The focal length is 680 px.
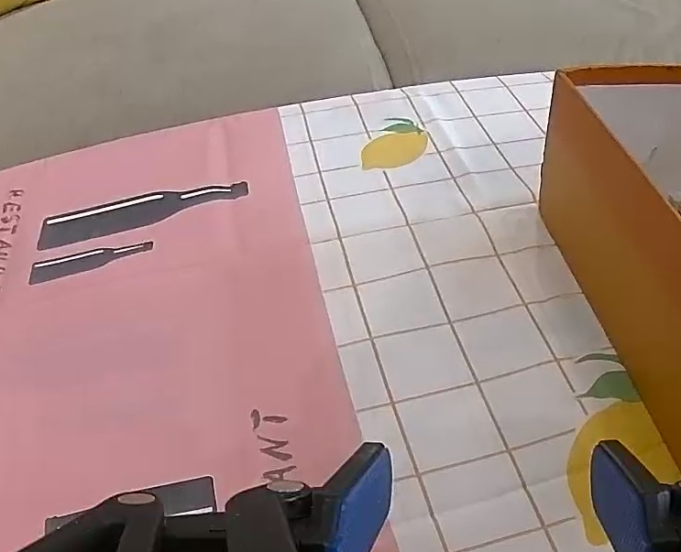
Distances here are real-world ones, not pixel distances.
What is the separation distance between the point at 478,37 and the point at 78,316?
516 mm

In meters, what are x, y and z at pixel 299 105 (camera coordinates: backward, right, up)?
(-0.624, -0.042, 0.158)

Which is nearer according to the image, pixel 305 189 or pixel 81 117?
pixel 305 189

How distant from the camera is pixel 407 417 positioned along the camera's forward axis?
36.1 cm

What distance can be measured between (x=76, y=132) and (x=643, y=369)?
22.06 inches

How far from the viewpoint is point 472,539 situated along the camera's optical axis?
30.4cm

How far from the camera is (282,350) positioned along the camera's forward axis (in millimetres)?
404

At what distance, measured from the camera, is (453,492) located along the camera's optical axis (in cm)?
32.4

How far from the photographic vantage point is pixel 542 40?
0.704 m

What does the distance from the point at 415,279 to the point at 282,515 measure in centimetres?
35.2

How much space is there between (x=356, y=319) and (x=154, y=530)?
334mm

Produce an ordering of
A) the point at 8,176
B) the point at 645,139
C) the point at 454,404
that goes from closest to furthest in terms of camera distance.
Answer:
1. the point at 454,404
2. the point at 645,139
3. the point at 8,176

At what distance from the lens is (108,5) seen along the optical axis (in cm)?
84.7

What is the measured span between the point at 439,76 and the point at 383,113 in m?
0.119

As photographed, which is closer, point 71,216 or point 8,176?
point 71,216

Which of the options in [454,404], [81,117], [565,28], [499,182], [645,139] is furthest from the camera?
[565,28]

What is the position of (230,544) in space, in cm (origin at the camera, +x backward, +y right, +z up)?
(-8.5, -1.6, -3.5)

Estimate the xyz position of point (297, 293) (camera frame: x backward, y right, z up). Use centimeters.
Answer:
(-44.0, -2.8, -1.1)

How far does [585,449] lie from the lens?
0.332m

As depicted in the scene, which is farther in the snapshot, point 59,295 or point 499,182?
point 499,182

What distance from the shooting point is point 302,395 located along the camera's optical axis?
0.379 meters

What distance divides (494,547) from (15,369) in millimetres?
317

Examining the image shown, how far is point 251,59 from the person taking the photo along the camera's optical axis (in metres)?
0.708
